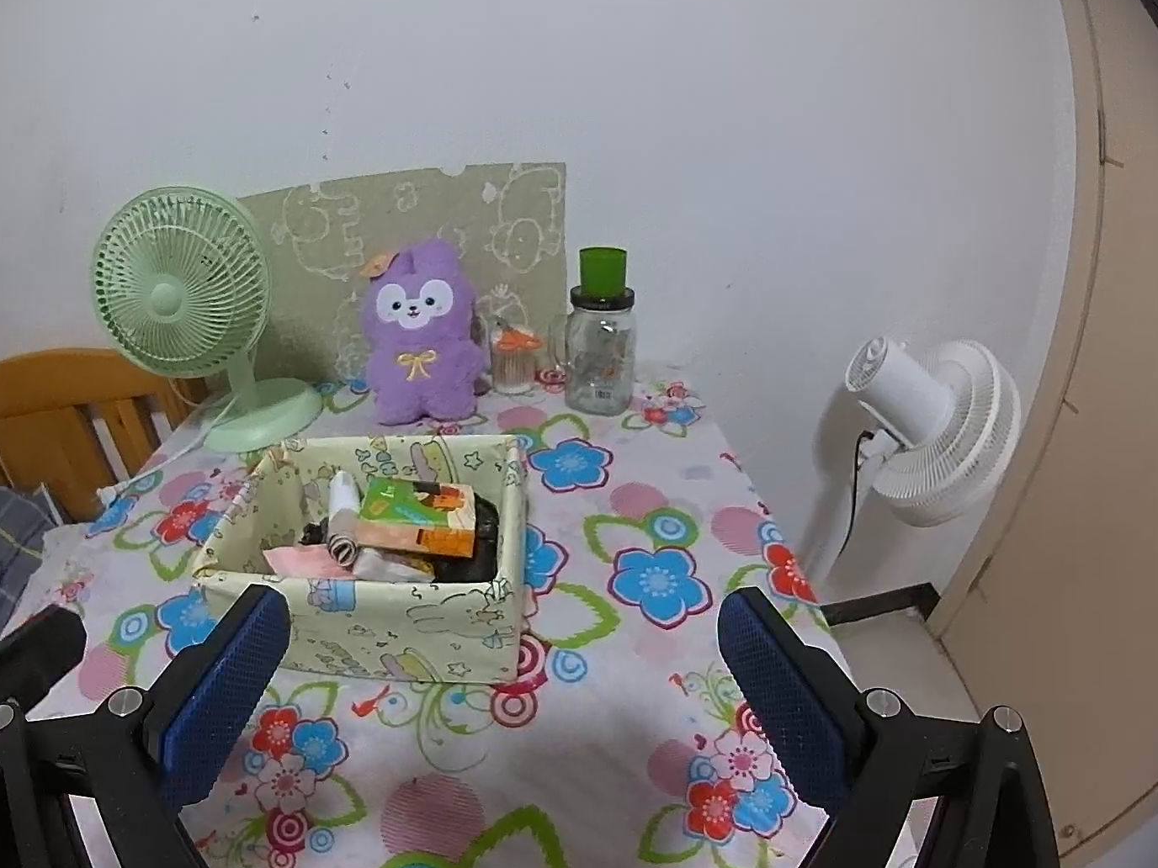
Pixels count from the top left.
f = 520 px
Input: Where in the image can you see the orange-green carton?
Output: x=419, y=516
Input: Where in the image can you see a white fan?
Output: x=928, y=427
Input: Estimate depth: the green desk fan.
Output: The distance from the camera to the green desk fan is 42.9 centimetres.
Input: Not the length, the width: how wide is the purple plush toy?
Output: The purple plush toy is approximately 13.1 centimetres in width.
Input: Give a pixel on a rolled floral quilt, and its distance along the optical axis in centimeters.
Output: No rolled floral quilt in view, so I can't say.
